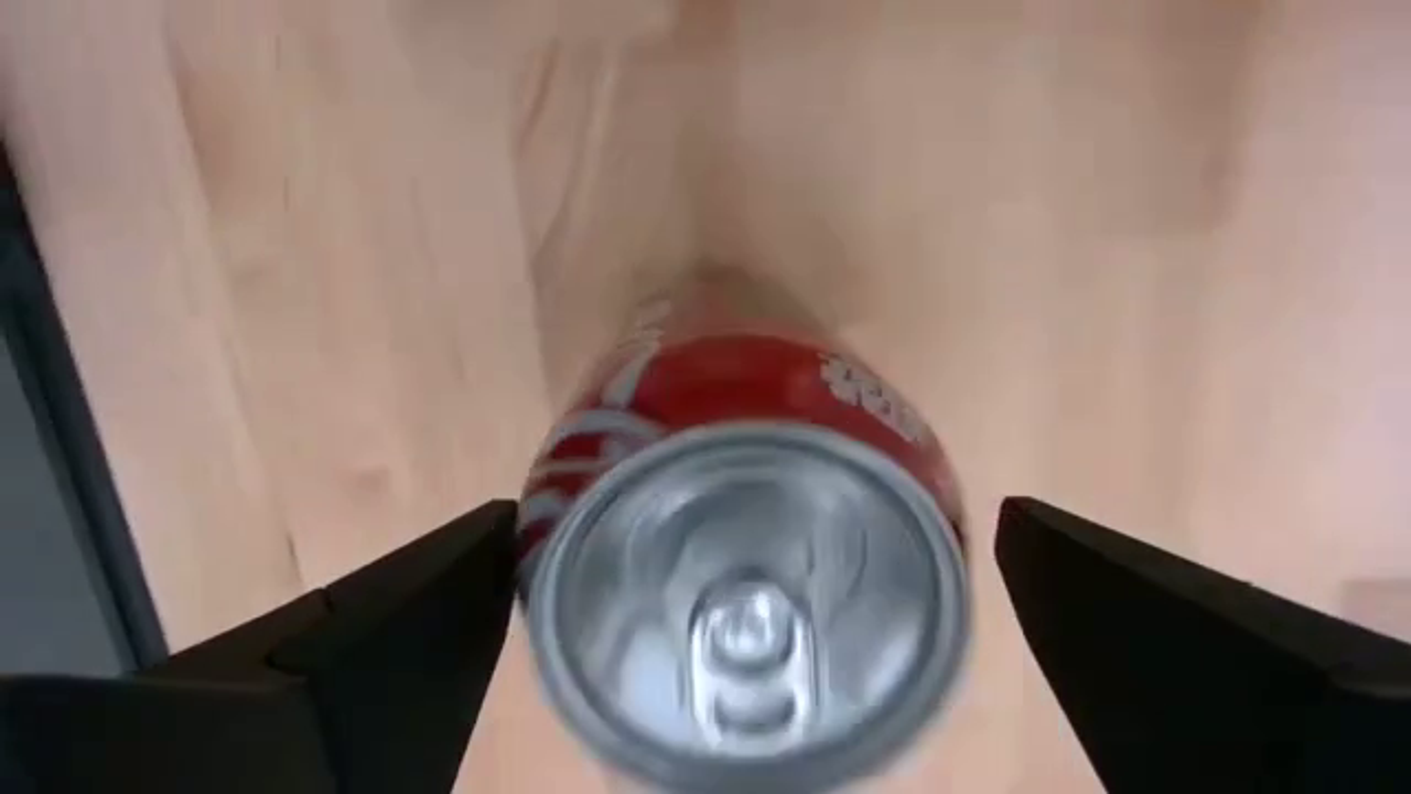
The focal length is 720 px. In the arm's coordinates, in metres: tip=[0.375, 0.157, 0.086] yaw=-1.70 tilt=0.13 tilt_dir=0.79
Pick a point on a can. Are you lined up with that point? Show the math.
Can: pixel (746, 592)
Going straight down, the gripper lands at: (766, 523)
Gap right in the image ≈ -0.002 m
Gap up in the image ≈ 0.000 m
Image right, in the arm's axes = (cos(yaw), sin(yaw)) = (cos(-1.70), sin(-1.70)) = (-0.129, -0.992)
Image up, in the arm's axes = (-sin(yaw), cos(yaw)) = (0.992, -0.129)
Move = gap right × image right + gap up × image up = -0.002 × (-0.129, -0.992) + 0.000 × (0.992, -0.129) = (0.000, 0.002) m
Target = tip + move = (0.375, 0.157) + (0.000, 0.002) = (0.375, 0.159) m
Distance to move = √(0.000² + 0.002²) = 0.002 m
Lined up (within 0.02 m)? 0.002 < 0.02, so yes
